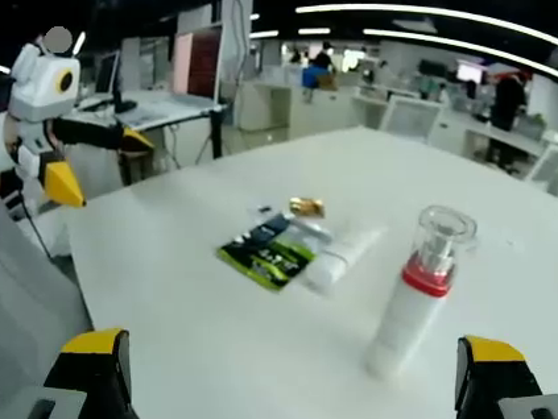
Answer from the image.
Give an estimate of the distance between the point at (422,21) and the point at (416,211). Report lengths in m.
roughly 5.305 m
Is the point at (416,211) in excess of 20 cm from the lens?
yep
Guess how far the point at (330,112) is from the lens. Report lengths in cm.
272.9 cm or so.
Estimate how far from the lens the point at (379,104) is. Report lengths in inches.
It's 100.5 in away.
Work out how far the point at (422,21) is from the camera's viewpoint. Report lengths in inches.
About 148.4 in from the camera.
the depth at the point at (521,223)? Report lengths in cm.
It's about 48.6 cm away.
